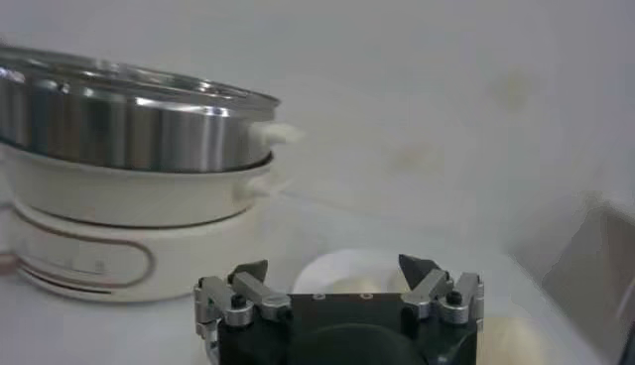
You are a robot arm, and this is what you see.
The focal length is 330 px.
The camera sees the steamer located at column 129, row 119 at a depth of 254 millimetres.
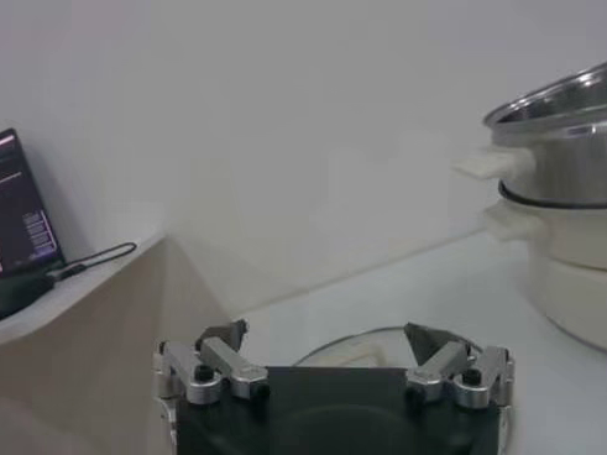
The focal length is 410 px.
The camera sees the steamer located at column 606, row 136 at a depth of 270 millimetres.
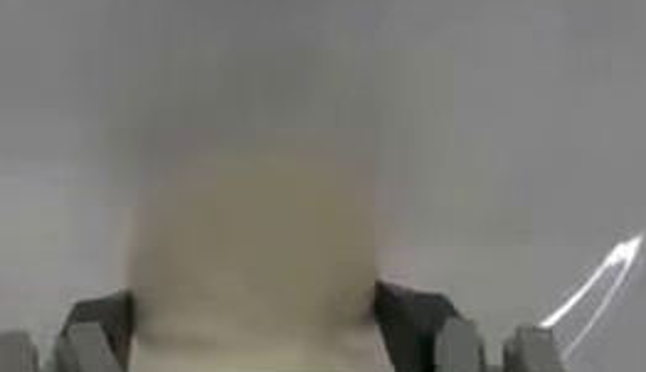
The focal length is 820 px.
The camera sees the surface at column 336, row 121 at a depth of 259 millimetres.
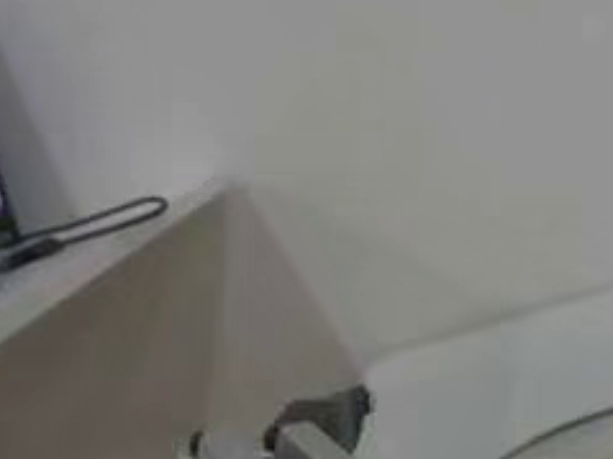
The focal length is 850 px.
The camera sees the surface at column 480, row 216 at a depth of 714 millimetres.
